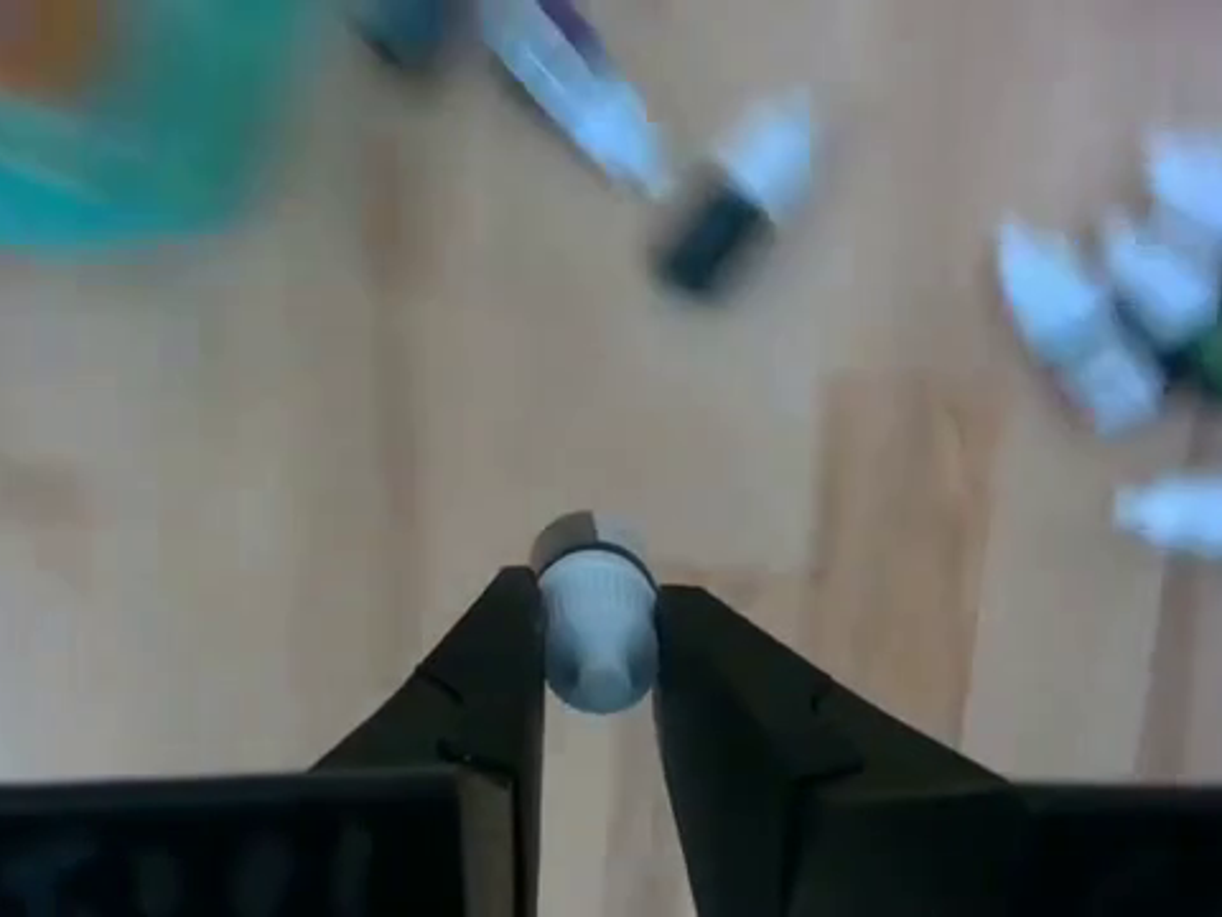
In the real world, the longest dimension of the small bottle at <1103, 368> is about 52 mm.
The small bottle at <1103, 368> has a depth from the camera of 175 mm.
